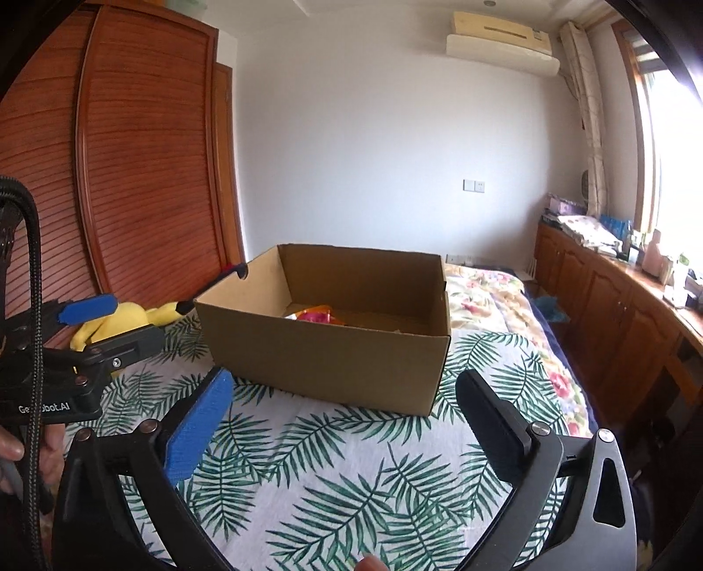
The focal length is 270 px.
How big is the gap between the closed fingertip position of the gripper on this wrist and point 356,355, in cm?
14.1

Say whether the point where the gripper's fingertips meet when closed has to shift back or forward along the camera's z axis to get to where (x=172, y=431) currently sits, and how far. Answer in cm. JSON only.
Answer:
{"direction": "back", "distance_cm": 6.7}

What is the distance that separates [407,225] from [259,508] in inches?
79.89

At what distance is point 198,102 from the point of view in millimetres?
893

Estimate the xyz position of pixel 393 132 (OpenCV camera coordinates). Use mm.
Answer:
(356, -1149, 1705)

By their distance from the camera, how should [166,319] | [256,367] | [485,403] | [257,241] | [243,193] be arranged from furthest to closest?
[257,241], [243,193], [166,319], [256,367], [485,403]

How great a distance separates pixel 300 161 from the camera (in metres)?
1.947

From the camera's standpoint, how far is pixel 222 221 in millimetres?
1261

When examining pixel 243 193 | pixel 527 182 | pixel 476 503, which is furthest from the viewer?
pixel 243 193

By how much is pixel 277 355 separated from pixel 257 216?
2.179 metres

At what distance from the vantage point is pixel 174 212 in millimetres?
935

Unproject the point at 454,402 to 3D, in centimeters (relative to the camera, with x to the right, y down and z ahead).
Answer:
(14.0, 14.1, 30.5)

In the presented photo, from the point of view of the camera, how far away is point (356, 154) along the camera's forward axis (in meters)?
1.841

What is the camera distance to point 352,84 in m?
1.586

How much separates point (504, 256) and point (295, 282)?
1.971 metres

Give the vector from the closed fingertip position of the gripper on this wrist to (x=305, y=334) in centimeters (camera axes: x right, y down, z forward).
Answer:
(-4.1, 0.8, 14.3)

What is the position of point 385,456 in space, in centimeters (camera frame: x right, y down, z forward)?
(4.4, 17.5, 24.6)

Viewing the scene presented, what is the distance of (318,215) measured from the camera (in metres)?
2.122

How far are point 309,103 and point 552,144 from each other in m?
1.933

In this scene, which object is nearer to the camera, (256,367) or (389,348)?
(389,348)

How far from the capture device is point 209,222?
1.178 m

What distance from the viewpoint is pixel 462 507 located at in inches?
7.01

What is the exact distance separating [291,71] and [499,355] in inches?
91.39

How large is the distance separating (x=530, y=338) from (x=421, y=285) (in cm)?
66.2

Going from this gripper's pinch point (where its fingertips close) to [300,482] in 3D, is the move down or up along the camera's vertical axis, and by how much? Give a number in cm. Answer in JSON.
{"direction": "down", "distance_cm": 15.4}

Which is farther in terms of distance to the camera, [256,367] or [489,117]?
[489,117]

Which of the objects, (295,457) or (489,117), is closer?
(295,457)
